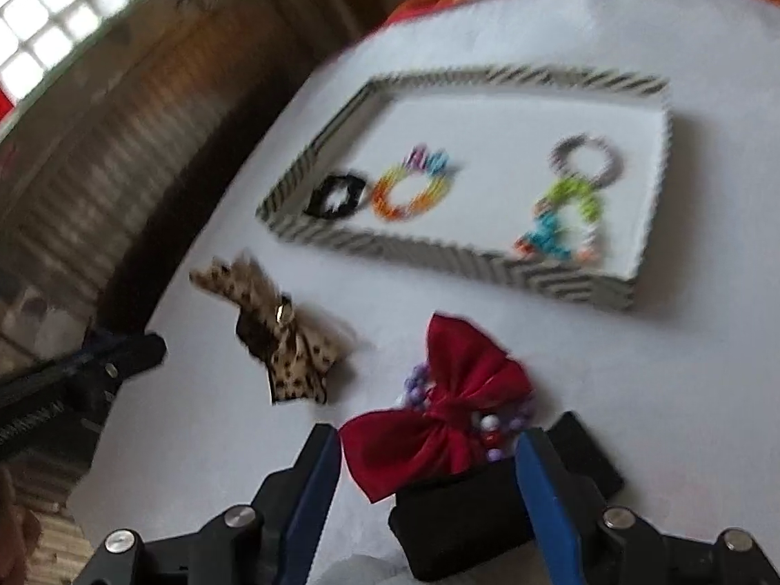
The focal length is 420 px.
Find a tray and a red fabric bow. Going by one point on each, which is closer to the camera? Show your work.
Tray: at (498, 121), depth: about 36.6 cm
Red fabric bow: at (391, 448), depth: about 22.1 cm
Depths: 22.1 < 36.6
Closer: red fabric bow
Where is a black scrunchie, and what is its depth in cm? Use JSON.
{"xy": [352, 183], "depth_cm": 37.3}
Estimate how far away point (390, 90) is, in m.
0.443
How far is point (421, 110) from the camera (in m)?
0.420
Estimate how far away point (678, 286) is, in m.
0.231
